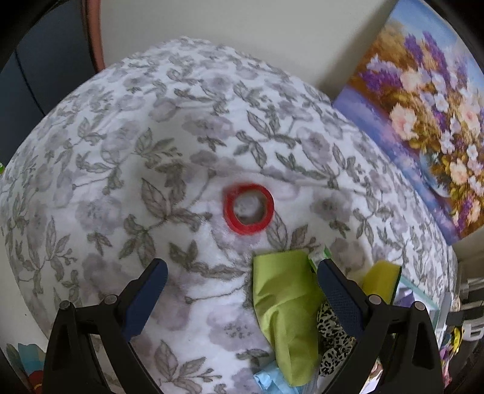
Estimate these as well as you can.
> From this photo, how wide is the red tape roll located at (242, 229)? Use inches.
2.2 in
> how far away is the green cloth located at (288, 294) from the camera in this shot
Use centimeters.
17.2 cm
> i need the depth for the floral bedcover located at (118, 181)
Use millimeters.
194 mm
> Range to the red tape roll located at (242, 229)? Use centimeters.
19.3 cm
